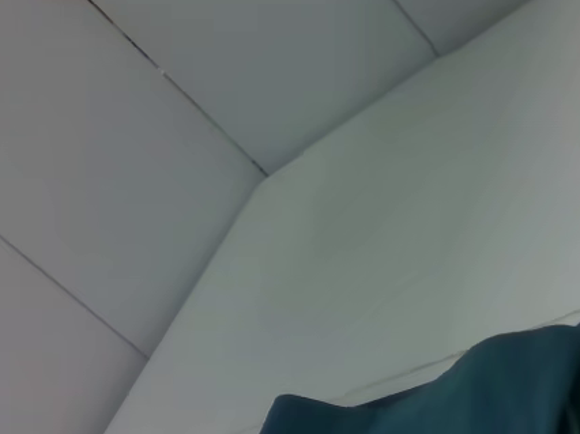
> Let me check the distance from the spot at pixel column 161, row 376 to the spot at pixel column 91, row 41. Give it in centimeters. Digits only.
48.9
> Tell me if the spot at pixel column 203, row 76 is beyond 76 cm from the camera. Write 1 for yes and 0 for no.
1
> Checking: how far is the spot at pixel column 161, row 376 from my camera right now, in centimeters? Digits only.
103.0
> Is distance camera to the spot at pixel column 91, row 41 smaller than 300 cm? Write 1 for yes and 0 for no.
1
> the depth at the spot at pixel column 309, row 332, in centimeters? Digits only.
76.2
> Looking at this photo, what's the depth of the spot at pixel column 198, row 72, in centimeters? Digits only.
122.2
